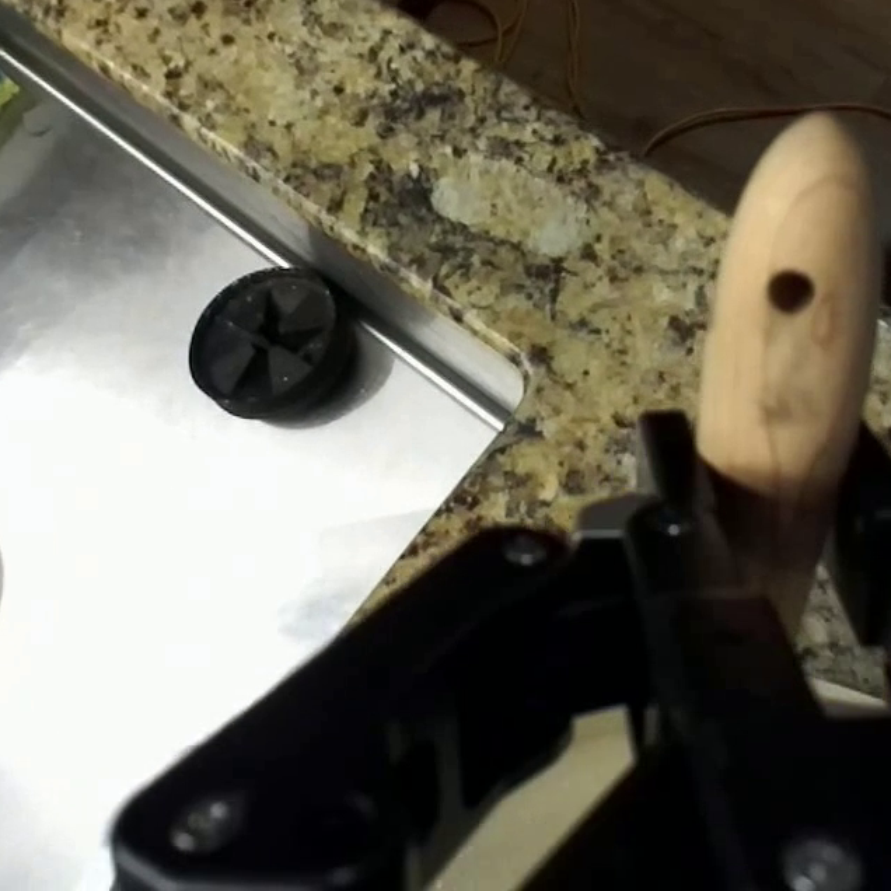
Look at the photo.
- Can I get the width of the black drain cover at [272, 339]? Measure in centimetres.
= 8.2
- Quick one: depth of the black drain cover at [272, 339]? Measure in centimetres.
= 53.2
